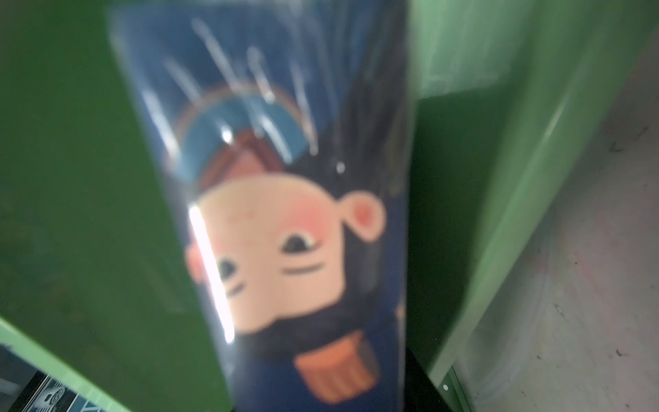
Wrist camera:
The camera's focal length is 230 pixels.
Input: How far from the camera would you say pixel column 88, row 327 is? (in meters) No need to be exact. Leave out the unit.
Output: 0.09
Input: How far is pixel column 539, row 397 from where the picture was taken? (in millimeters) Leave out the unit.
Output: 192
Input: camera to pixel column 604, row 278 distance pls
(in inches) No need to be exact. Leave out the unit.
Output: 6
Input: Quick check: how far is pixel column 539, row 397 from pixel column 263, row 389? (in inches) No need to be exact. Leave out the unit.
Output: 10
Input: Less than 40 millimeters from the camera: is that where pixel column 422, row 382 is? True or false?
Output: false
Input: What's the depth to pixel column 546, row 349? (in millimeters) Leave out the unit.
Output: 185
